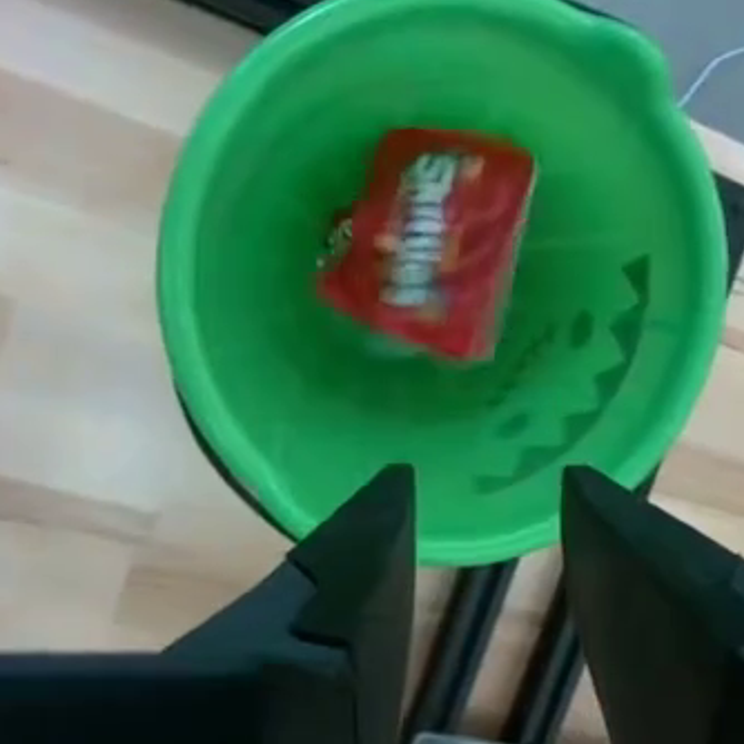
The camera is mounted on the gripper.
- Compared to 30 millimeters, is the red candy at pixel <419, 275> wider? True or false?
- true
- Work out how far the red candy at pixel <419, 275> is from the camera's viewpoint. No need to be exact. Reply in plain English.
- It's roughly 279 millimeters from the lens.
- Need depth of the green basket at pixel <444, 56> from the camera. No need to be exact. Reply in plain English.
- The depth is 222 millimeters.
